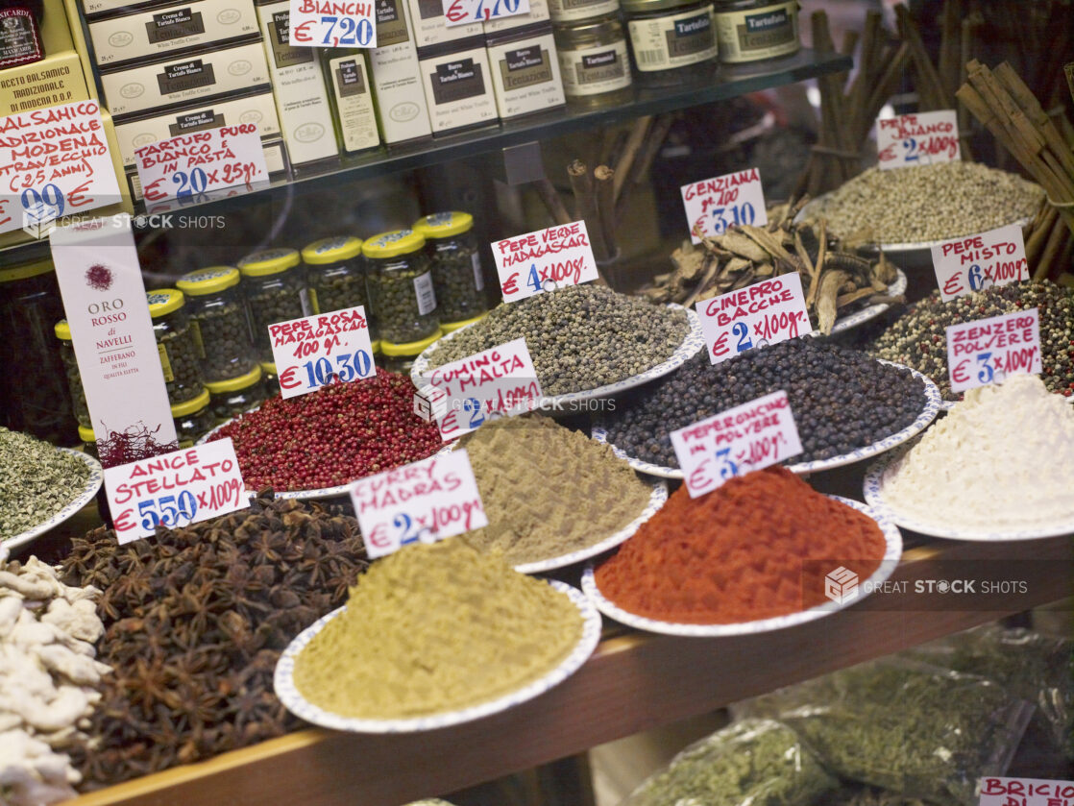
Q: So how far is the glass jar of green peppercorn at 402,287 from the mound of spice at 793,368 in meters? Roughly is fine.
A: Estimated: 0.35 metres.
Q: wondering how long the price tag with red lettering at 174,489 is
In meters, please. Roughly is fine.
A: Approximately 0.10 metres.
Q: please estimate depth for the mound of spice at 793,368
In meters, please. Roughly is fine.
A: The camera is 1.19 metres from the mound of spice at 793,368.
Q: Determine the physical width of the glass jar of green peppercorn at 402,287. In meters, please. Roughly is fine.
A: The glass jar of green peppercorn at 402,287: about 0.05 metres.
